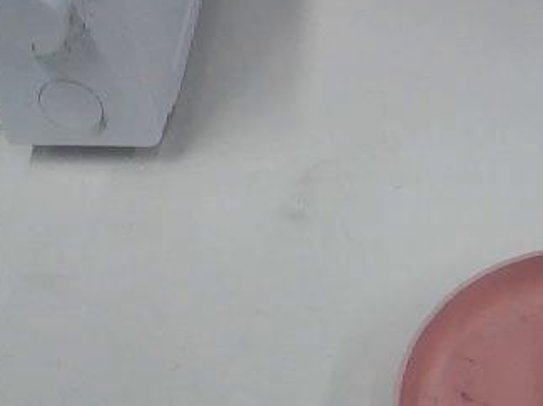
the round button seen at (69, 102) to the microwave seen at (69, 44) straight line: 4.0 cm
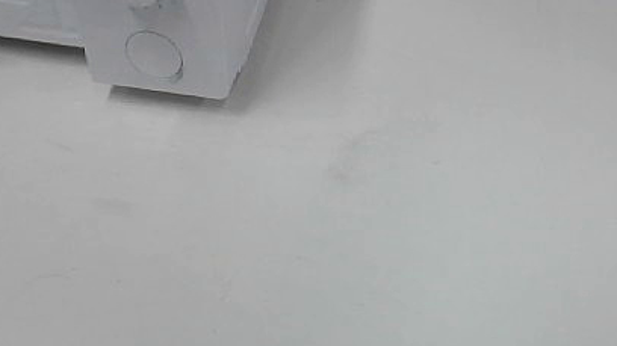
the microwave seen at (162, 14) to the round button seen at (153, 53) straight line: 3.1 cm
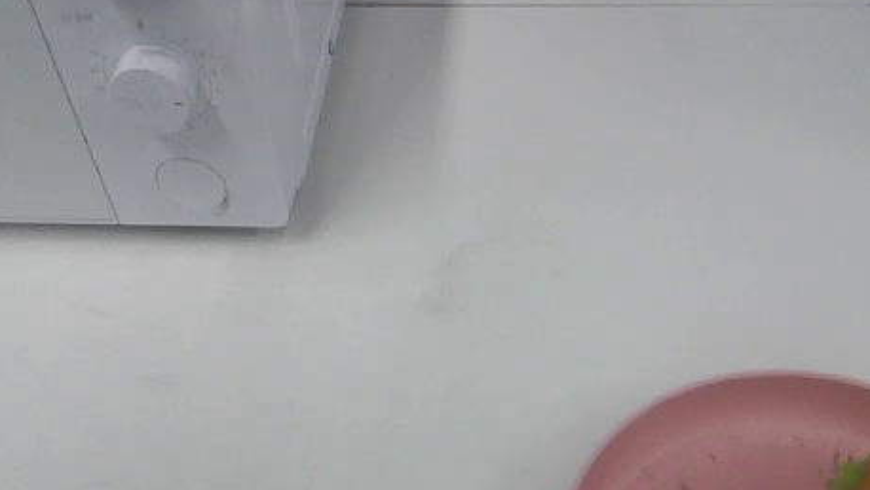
the round button seen at (194, 187) to the pink plate seen at (747, 445) straight line: 30.0 cm
